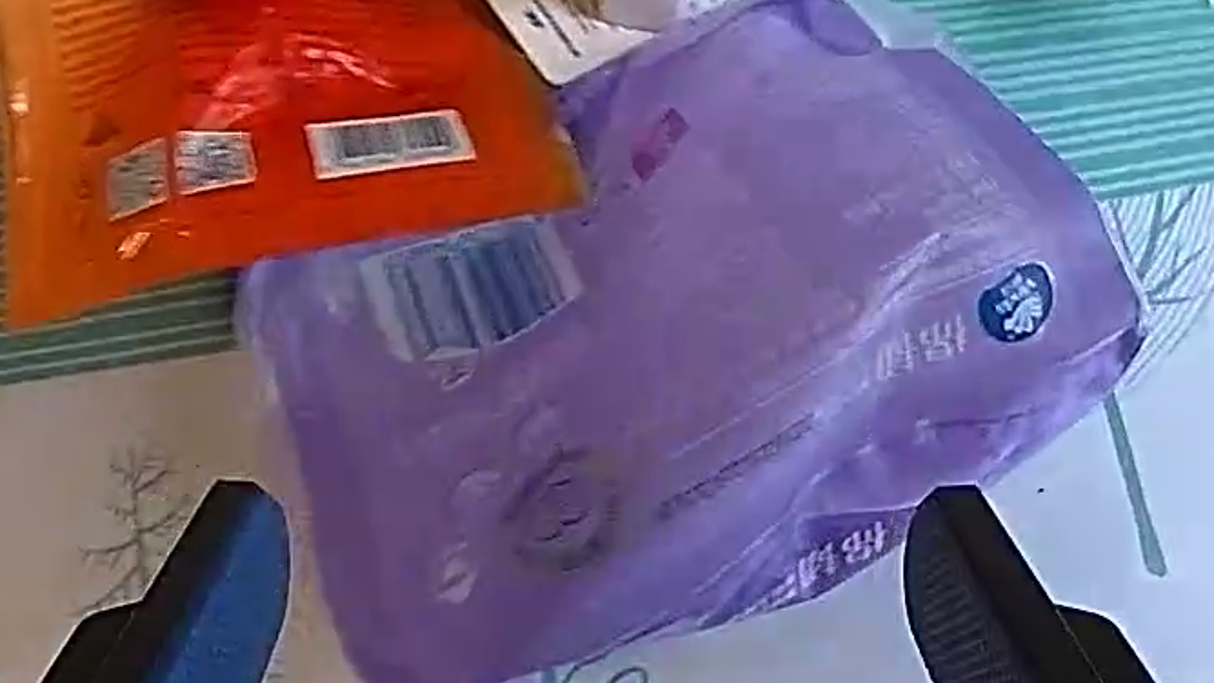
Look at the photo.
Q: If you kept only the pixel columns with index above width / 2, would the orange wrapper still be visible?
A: No
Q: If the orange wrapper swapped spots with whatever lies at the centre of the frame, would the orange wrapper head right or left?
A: Right
